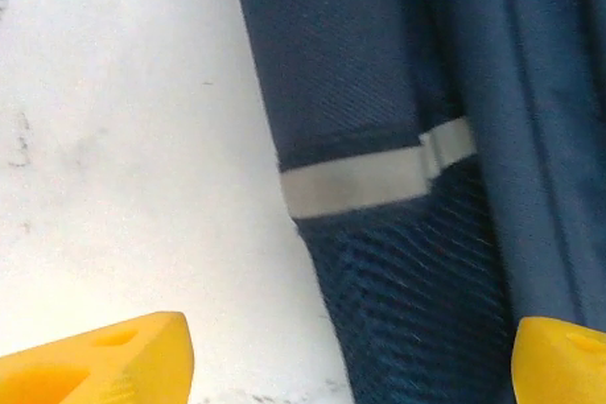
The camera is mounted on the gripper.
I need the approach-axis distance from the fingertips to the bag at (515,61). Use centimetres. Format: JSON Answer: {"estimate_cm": 4.1}
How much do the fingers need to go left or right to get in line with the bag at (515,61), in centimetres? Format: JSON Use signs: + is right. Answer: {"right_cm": 3.4}
